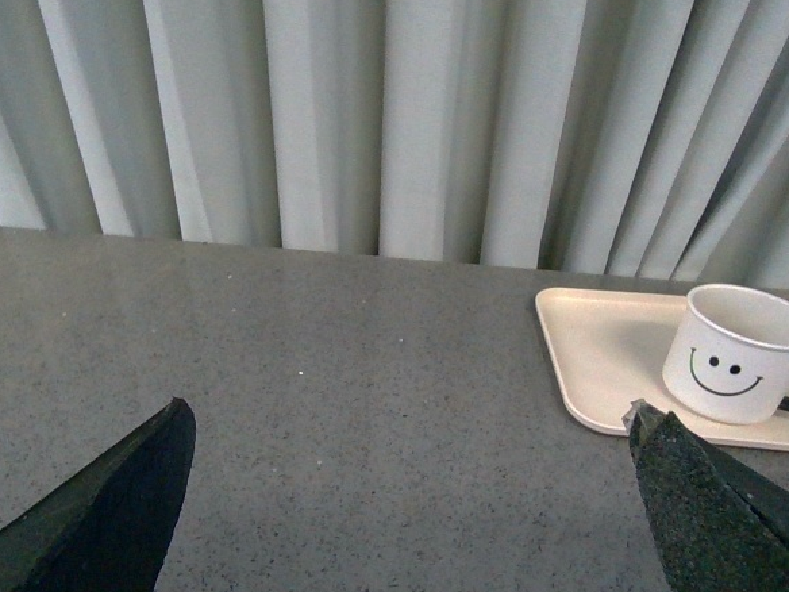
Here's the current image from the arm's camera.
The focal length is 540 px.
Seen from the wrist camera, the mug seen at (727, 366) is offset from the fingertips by 279 mm right.
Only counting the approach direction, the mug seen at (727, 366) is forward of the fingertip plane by 259 mm.
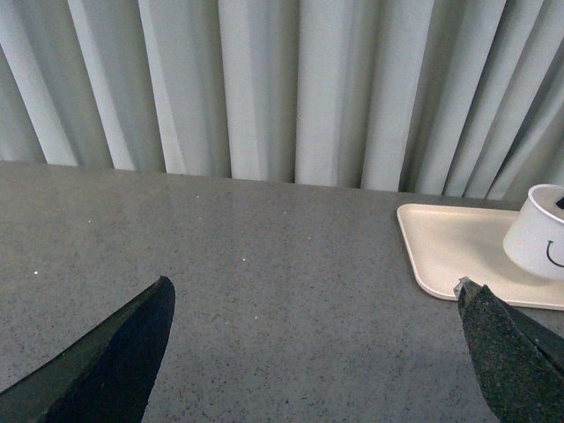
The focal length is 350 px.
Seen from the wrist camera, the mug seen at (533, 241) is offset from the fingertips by 281 mm right.
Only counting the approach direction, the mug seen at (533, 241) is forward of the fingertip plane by 254 mm.
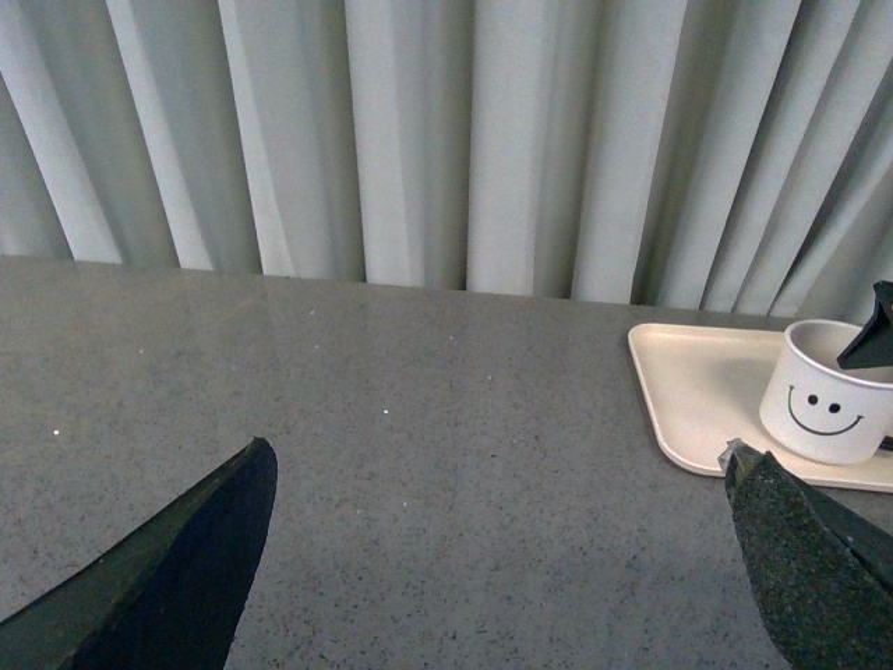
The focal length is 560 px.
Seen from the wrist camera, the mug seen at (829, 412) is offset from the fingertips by 282 mm right.
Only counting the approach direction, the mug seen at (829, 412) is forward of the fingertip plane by 257 mm.
